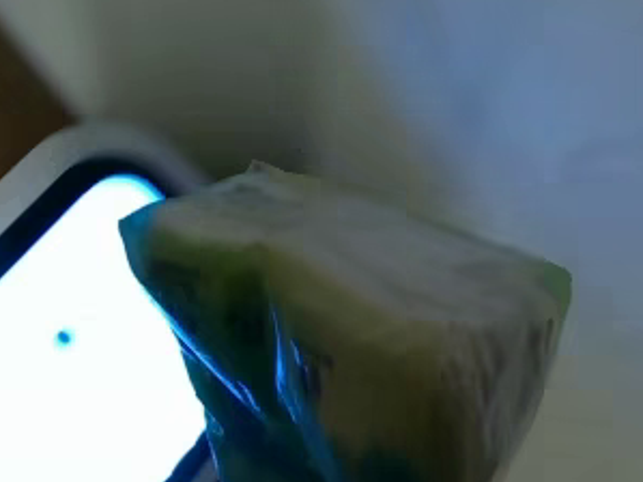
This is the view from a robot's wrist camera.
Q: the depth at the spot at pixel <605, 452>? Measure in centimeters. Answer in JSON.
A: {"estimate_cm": 24.5}
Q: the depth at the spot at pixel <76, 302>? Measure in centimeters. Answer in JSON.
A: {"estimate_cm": 16.9}
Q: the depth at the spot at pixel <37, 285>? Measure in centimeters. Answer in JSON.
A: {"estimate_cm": 16.6}
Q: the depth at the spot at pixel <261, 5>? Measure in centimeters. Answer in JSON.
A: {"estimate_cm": 20.0}
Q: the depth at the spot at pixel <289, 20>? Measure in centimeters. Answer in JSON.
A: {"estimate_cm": 19.9}
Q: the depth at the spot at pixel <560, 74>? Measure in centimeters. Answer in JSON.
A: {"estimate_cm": 16.8}
